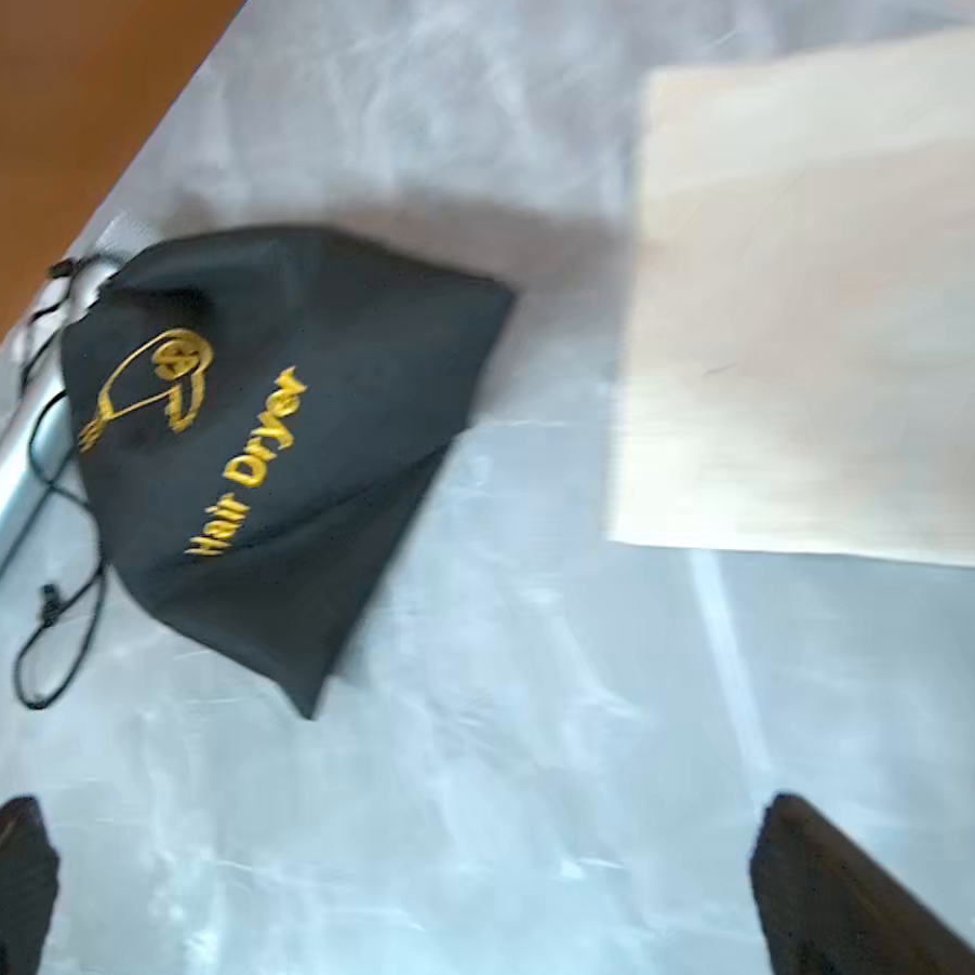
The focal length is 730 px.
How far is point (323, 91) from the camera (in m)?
0.438
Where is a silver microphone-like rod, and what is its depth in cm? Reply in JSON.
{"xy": [3, 502], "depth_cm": 38.5}
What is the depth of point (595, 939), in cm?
24.2
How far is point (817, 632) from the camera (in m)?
0.249
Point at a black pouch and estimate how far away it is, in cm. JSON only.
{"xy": [277, 358], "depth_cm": 27.9}
